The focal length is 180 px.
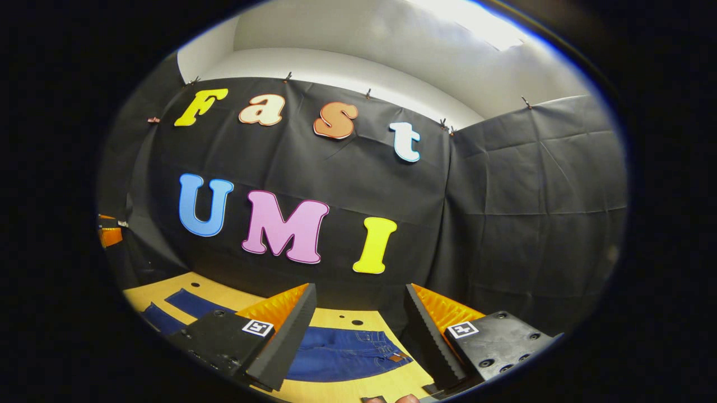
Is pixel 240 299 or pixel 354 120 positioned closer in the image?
pixel 240 299

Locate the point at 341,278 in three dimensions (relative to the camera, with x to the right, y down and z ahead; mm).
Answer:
(-90, 406, 816)

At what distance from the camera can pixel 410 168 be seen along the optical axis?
99.5 centimetres

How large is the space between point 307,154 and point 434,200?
0.783 meters

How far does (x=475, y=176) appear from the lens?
2.940 ft

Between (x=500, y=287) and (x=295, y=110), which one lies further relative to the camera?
(x=295, y=110)

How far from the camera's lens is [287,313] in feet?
0.311

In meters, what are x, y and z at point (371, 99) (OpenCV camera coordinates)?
(0.075, -0.797, 0.986)

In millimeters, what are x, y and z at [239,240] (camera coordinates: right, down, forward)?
(-589, 195, 721)

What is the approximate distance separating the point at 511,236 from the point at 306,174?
1040 millimetres

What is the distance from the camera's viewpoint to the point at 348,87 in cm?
109.3

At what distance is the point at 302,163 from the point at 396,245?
0.674m

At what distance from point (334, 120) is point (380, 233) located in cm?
74.4

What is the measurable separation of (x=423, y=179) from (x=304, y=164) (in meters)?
0.682

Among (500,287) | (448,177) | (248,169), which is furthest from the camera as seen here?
(448,177)

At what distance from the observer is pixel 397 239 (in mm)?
911

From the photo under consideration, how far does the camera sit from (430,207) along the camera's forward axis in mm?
1001

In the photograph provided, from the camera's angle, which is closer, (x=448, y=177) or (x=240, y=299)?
(x=240, y=299)

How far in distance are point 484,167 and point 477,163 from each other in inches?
2.73

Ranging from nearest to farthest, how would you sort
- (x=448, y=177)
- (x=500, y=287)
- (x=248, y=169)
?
(x=500, y=287), (x=248, y=169), (x=448, y=177)

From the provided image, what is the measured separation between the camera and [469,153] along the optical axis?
978 millimetres

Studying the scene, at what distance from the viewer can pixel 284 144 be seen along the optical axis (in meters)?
0.804

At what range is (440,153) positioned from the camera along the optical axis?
110.1cm
